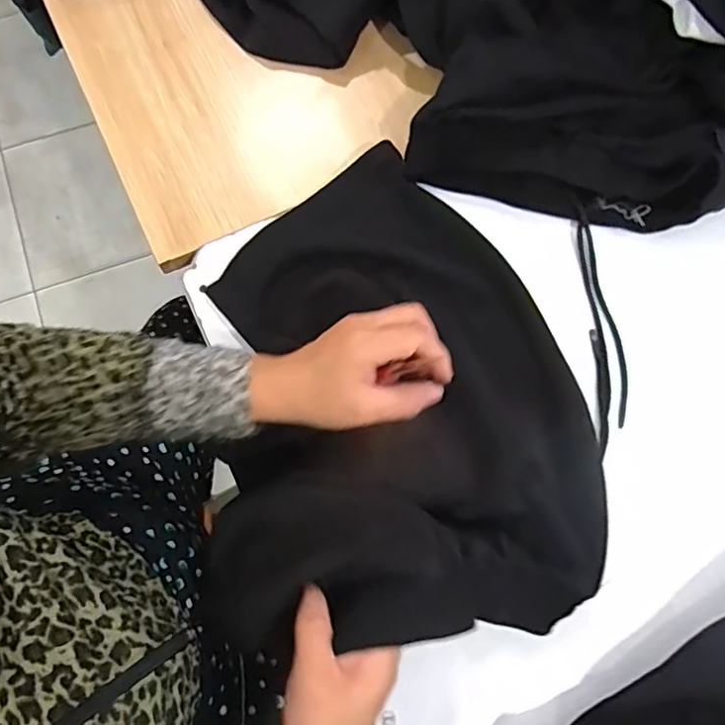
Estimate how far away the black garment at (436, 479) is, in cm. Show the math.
Endpoints: (388, 144), (388, 645)
Real size ≈ 39.0 cm
Size in pixels = 645 − 144 = 501 px
Focal length ≈ 560 px
Depth = focal length × real size / size in pixels = 560 × 39.0 / 501 = 43.6 cm
